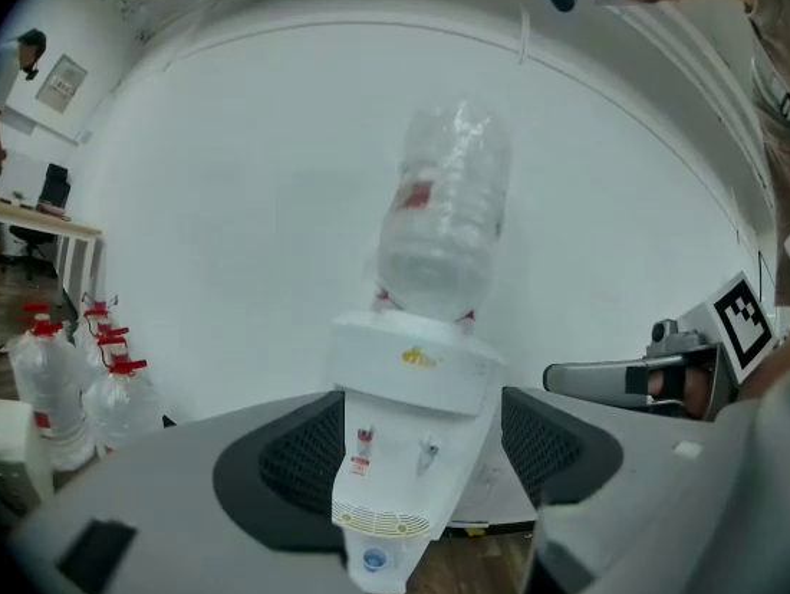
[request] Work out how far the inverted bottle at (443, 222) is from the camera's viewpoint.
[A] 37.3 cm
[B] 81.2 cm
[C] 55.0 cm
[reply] A
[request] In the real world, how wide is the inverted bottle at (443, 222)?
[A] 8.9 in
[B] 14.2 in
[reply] A
